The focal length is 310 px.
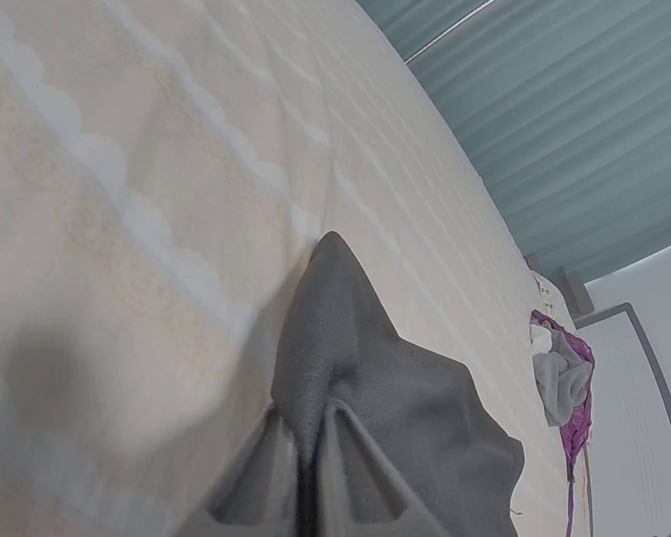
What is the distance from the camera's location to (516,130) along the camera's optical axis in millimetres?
1361

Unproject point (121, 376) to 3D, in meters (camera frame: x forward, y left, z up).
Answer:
(0.078, 0.063, -0.033)

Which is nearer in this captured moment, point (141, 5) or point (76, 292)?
point (76, 292)

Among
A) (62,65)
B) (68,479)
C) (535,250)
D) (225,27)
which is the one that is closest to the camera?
(68,479)

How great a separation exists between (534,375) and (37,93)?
0.786 metres

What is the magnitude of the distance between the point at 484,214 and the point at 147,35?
33.58 inches

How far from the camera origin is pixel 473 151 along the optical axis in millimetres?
1497

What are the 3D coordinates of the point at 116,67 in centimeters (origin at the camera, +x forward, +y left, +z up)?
(10.5, 9.9, 9.1)

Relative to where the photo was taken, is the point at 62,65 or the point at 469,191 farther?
the point at 469,191

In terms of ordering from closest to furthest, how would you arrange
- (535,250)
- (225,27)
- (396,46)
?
1. (225,27)
2. (396,46)
3. (535,250)

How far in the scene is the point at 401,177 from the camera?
1.134 feet

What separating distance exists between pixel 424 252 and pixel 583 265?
2.013m

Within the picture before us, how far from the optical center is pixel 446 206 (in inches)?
18.43

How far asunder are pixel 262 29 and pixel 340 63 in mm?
163

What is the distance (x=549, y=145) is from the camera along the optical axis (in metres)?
1.345

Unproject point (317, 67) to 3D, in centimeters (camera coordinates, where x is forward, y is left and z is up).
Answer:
(29.2, 1.6, 21.3)

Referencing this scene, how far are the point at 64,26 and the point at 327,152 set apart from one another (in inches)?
7.25

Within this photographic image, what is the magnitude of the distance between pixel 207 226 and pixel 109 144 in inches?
2.01

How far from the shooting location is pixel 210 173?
0.425 feet

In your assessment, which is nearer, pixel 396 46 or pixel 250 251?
pixel 250 251

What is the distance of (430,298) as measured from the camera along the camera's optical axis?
280 millimetres

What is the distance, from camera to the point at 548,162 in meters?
1.397

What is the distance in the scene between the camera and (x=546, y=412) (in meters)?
0.559
